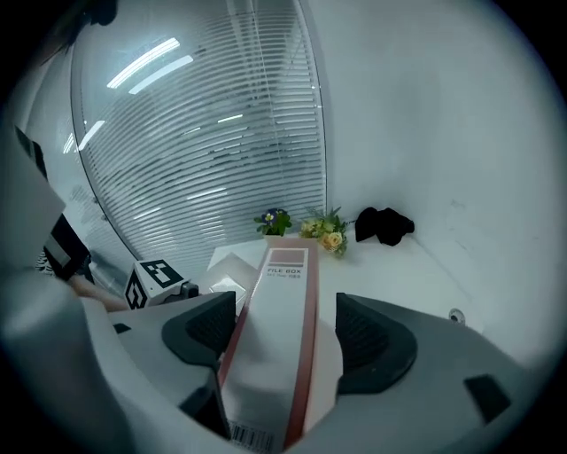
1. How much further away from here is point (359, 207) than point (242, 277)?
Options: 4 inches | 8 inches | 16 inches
8 inches
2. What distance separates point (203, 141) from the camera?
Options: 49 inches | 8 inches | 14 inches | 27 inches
14 inches
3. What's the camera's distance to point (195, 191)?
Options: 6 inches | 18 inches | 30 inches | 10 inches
18 inches
